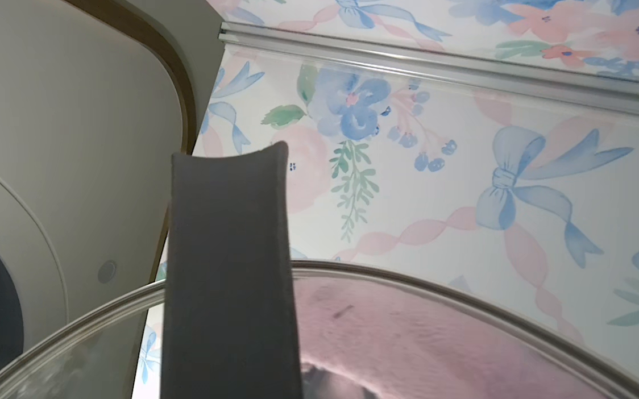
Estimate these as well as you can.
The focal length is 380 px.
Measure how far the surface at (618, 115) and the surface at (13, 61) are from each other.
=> Roughly 123.4 cm
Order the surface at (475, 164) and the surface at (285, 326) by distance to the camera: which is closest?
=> The surface at (285, 326)
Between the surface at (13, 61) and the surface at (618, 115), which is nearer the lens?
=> The surface at (618, 115)
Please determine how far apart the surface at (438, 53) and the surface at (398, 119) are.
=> Roughly 10.5 cm
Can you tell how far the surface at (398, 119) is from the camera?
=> Roughly 69.6 cm
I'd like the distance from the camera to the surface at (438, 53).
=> Roughly 65.2 cm
